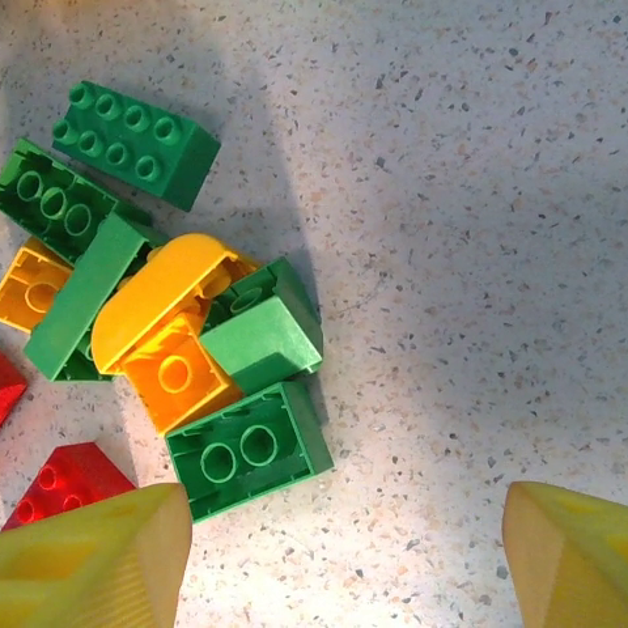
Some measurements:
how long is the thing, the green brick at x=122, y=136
Measured along its longest side, the green brick at x=122, y=136 is about 6.6 centimetres.
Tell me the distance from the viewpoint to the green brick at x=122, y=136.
The distance between the lens and the green brick at x=122, y=136 is 20.2 centimetres.
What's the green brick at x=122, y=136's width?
The span of the green brick at x=122, y=136 from edge to edge is 3.1 centimetres.
